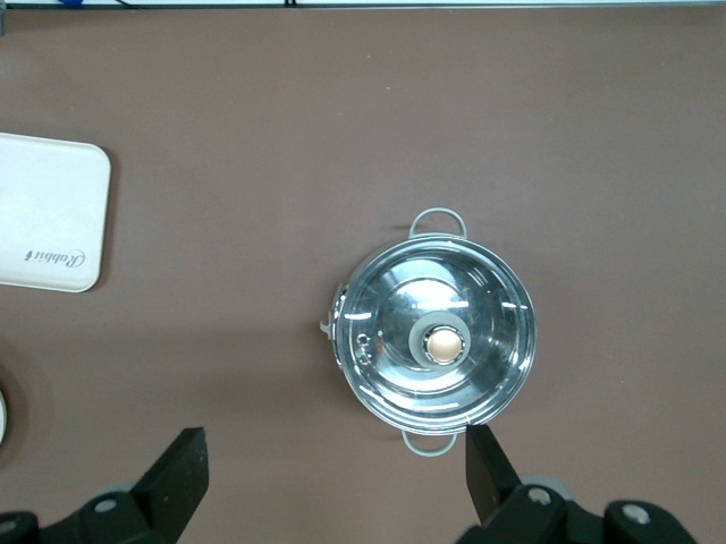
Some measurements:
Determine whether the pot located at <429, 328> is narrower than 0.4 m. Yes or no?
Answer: Yes
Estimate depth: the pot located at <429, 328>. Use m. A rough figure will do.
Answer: 0.49
